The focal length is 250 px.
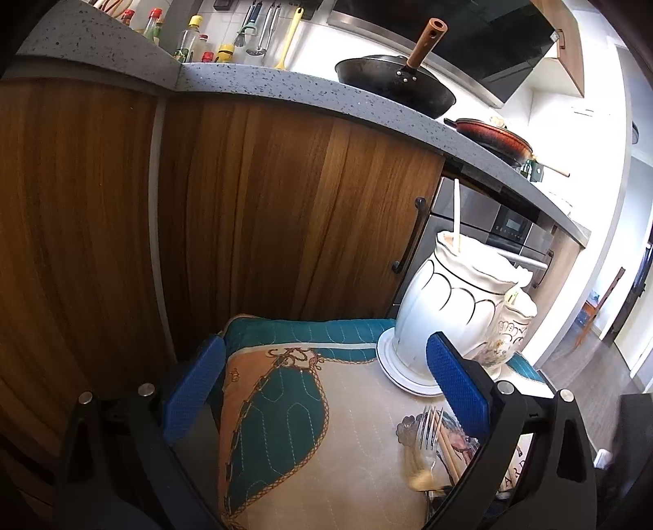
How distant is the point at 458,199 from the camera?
208mm

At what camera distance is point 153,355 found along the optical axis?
360 millimetres

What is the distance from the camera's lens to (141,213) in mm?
287

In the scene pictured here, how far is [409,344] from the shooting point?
20.9cm

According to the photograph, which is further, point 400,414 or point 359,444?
point 400,414

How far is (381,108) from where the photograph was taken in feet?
0.979

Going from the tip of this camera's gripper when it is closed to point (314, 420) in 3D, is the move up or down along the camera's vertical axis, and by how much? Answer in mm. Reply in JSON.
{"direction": "down", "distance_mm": 92}

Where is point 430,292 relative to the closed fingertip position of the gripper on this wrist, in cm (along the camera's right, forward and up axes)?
(8.6, 5.7, 1.5)

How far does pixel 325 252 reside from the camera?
432 millimetres

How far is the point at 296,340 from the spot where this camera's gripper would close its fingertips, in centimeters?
13.2

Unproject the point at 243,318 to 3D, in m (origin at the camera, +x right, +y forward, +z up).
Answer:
(-0.094, 0.284, -0.060)

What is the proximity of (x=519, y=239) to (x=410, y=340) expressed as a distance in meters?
0.589

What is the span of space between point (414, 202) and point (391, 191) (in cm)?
5.3

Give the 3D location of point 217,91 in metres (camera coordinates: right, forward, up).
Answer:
(-0.137, 0.243, 0.228)

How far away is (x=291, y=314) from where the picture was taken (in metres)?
0.486

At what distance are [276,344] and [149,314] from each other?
273mm

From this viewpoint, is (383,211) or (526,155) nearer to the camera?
(383,211)

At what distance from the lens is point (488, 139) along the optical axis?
2.030 ft

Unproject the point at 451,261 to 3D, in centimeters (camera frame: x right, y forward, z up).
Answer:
(9.7, 17.3, 0.5)

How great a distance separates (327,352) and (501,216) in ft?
1.716

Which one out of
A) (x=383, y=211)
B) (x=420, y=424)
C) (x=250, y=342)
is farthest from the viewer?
(x=383, y=211)

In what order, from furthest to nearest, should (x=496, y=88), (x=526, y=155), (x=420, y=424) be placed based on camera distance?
1. (x=496, y=88)
2. (x=526, y=155)
3. (x=420, y=424)

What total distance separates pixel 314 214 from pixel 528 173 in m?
1.115

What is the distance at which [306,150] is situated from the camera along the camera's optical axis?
13.26 inches

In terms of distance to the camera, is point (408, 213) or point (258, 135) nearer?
point (258, 135)

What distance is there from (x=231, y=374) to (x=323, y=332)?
112mm

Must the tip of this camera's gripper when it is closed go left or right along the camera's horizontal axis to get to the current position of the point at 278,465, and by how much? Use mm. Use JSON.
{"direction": "left", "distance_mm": 32}
